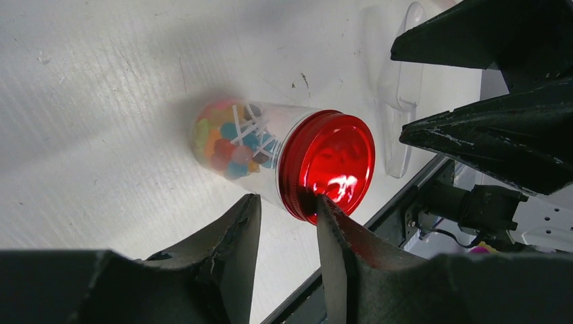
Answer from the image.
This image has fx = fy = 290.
Q: Say the depth of the candies near column 226, row 146. (in cm) Reply in plain English.
A: Approximately 19.2 cm.
Q: What's the camera depth reading for the red lid near column 336, row 162 (cm)? Reply in plain English.
A: It's 15.6 cm away.
Q: Estimate the camera's range to the point at column 24, row 123. (in cm) Reply in plain English.
A: The camera is 16.0 cm from the point at column 24, row 123.
Q: Please tell me the depth of the point at column 312, row 31 as seen from the camera. (in cm) Reply in plain English.
A: The camera is 28.3 cm from the point at column 312, row 31.
Q: How far away does the point at column 296, row 71 sit from the point where this was shot (cm)? Reply in plain English.
A: Looks like 28.1 cm.
